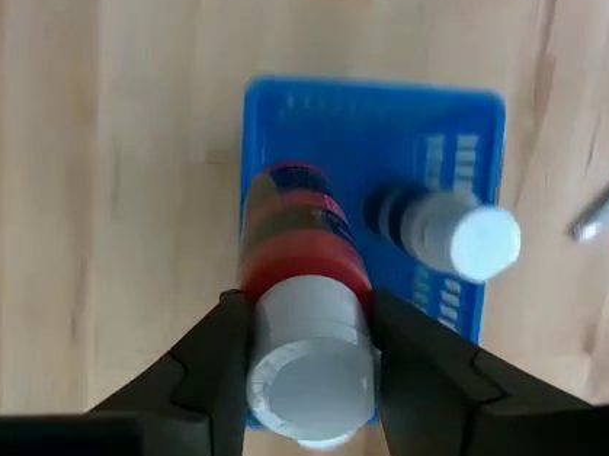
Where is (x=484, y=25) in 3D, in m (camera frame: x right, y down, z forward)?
(0.096, -0.109, 0.262)

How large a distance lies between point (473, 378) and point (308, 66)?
20.8 cm

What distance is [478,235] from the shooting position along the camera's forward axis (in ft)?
0.551

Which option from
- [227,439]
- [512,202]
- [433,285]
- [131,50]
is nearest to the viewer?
[227,439]

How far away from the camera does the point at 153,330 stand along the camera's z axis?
0.833ft

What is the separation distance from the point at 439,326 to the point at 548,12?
0.818ft

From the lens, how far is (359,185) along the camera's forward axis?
26.0 cm

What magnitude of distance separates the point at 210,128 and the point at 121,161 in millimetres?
48

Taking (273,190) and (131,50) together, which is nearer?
(273,190)

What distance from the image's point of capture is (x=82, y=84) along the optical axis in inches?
8.91

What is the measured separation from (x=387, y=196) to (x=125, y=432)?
20.7 cm

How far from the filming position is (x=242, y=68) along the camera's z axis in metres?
0.240

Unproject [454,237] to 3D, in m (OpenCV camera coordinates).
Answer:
(0.051, 0.003, 0.167)

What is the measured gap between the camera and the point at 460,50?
261 mm

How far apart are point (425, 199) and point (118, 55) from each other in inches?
6.36

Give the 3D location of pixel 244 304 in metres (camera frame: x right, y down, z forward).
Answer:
(-0.012, 0.016, 0.097)

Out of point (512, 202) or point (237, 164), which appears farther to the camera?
point (512, 202)

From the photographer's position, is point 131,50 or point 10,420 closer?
point 10,420

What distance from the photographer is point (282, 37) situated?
0.242 m

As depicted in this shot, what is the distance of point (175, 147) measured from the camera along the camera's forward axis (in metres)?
0.240

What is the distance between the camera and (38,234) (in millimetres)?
234

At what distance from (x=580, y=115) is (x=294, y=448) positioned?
0.843ft

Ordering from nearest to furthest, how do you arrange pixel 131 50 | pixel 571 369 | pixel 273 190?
pixel 273 190
pixel 131 50
pixel 571 369
